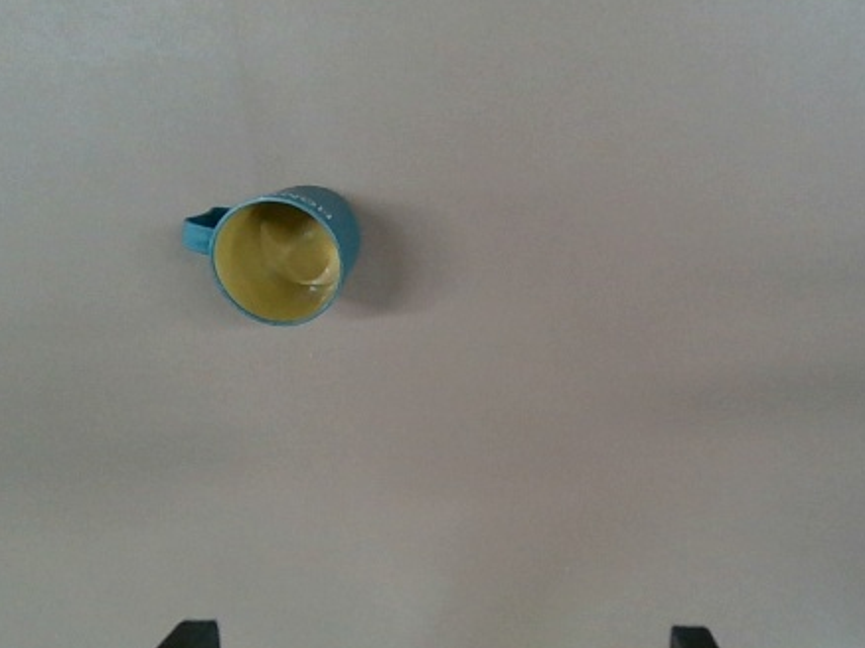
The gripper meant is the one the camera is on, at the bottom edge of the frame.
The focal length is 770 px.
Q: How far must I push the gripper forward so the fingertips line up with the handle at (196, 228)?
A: roughly 33.3 cm
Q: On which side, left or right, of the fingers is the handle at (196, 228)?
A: left
